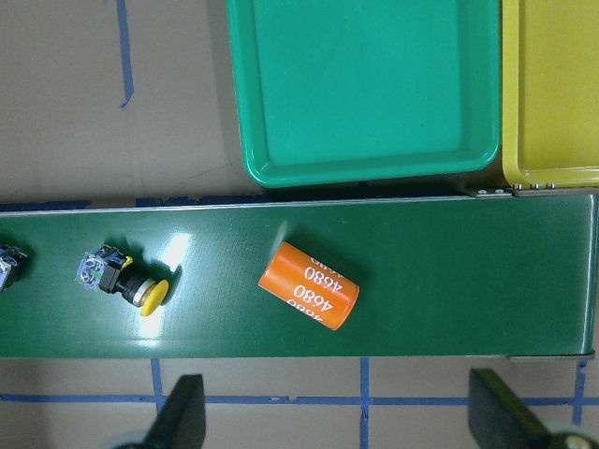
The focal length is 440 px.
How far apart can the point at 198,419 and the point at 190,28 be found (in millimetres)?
411

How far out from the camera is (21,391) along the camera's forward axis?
1.769 feet

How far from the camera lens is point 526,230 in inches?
15.04

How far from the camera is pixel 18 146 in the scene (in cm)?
48.3

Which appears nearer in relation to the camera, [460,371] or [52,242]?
[52,242]

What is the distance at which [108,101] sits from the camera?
1.526ft

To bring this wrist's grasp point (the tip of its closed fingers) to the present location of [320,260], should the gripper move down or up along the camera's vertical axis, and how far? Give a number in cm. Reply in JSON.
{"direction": "up", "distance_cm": 2.4}

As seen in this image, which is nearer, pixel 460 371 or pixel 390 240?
pixel 390 240

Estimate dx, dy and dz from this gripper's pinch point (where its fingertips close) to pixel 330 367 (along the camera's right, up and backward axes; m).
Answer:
(0.022, -0.106, -0.338)

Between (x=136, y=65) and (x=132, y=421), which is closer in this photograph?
(x=136, y=65)

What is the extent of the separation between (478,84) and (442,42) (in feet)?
0.179

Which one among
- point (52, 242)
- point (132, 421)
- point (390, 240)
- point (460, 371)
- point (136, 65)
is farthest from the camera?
point (132, 421)

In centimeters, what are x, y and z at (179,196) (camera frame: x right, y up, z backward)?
(-13.4, 3.0, -47.8)

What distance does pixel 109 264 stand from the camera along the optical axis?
1.303 ft

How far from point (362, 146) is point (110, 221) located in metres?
0.258

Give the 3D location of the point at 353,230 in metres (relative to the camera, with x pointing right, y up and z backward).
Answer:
(0.047, -0.005, -0.395)

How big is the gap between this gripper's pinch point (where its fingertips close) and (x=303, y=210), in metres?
0.246

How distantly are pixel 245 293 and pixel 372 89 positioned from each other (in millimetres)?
238

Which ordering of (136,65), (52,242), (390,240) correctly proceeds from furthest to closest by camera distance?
(136,65) > (52,242) > (390,240)

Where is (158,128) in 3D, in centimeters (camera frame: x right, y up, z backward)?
(-15.3, 10.3, -46.6)

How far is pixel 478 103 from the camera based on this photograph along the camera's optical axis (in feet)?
1.381

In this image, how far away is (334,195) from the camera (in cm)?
46.1

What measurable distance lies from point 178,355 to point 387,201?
9.99 inches

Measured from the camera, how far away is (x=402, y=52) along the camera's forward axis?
42.8 centimetres

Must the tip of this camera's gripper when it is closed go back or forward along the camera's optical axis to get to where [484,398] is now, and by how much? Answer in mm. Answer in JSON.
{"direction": "back", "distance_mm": 28}

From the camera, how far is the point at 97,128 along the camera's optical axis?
0.472 meters

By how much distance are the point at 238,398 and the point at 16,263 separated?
278 millimetres
